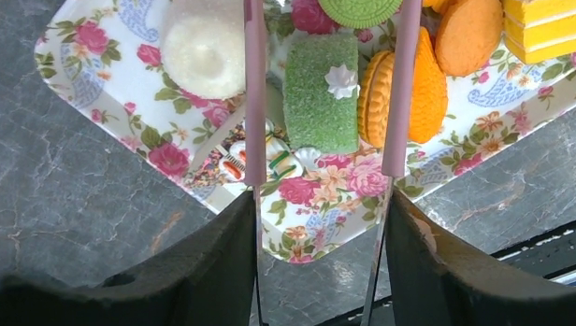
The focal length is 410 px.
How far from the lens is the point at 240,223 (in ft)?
0.363

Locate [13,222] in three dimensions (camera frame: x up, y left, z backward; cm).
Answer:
(-4.3, 20.0, -31.8)

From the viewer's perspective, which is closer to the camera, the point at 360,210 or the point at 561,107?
the point at 561,107

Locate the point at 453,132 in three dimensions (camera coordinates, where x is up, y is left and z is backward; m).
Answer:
(0.019, -0.101, -0.238)

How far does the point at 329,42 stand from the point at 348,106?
1.35 inches

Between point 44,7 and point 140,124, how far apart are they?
0.077 m

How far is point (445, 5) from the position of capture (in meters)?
0.184

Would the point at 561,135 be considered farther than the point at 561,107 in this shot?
Yes

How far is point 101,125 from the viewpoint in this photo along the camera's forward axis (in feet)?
0.782

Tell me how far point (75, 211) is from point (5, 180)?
4.8 cm

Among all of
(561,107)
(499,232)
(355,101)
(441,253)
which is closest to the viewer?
(441,253)

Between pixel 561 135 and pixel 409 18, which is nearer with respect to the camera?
pixel 409 18

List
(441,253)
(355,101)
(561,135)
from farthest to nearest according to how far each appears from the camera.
(561,135), (355,101), (441,253)

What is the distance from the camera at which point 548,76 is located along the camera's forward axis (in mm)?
211

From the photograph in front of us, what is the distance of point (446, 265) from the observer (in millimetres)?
78

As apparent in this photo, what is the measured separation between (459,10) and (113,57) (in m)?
0.182

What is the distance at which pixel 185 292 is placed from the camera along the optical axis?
69 mm

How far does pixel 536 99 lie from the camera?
218 millimetres

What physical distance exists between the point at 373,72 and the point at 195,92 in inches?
3.50

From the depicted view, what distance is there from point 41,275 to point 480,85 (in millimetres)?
362

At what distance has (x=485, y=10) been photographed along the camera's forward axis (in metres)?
0.182

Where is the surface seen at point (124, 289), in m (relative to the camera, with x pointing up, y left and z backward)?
(-0.020, 0.025, -0.066)

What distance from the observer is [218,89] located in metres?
0.204
